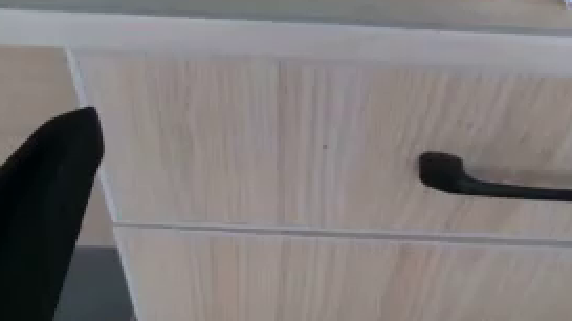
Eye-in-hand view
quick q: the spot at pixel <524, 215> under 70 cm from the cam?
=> yes
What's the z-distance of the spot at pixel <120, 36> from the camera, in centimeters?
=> 29.9 cm
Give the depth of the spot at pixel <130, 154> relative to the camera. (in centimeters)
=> 35.9 cm
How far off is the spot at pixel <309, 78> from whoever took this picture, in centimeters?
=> 31.2 cm
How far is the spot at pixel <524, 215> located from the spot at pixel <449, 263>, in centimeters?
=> 6.2 cm
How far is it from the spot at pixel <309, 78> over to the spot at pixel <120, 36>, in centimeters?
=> 8.5 cm
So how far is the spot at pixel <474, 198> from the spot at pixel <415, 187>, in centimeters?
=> 3.4 cm
